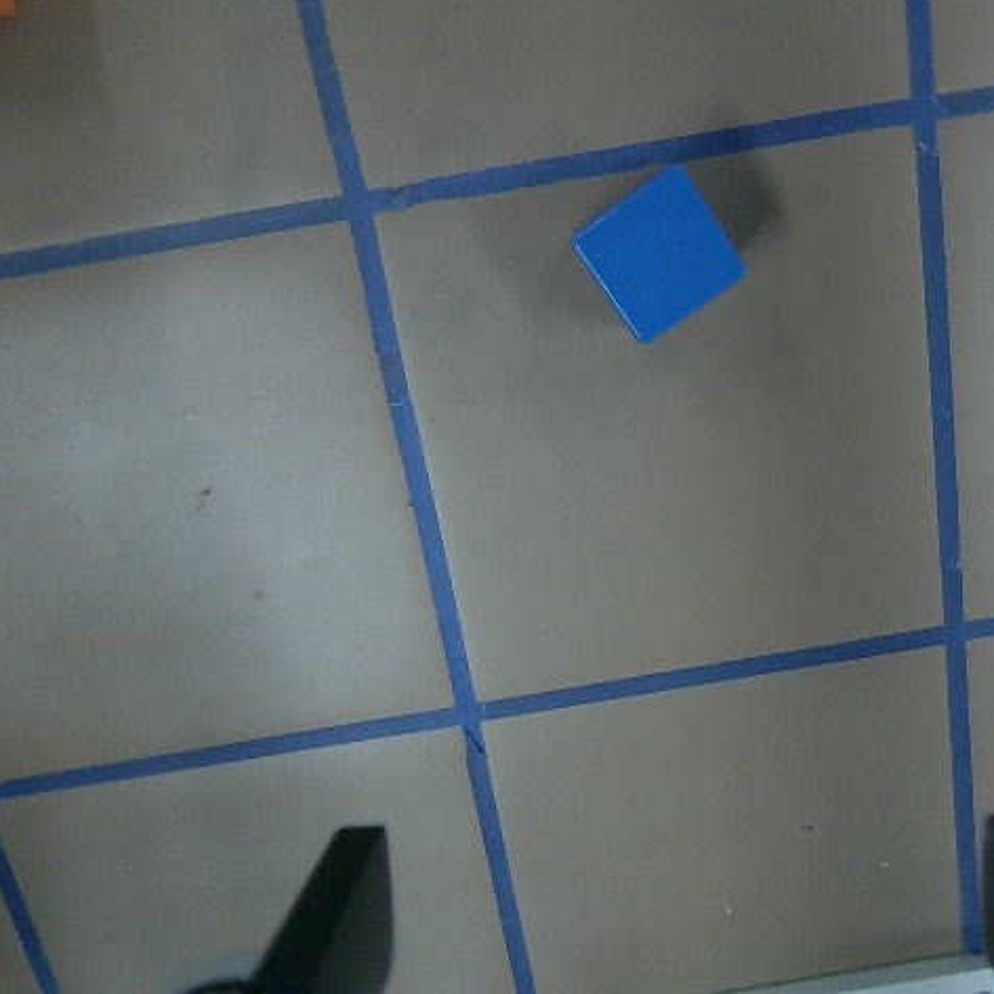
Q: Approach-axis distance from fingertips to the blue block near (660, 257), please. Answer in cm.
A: 22.2 centimeters
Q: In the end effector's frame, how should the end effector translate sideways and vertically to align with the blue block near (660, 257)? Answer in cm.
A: 0.8 centimeters right / 12.1 centimeters up
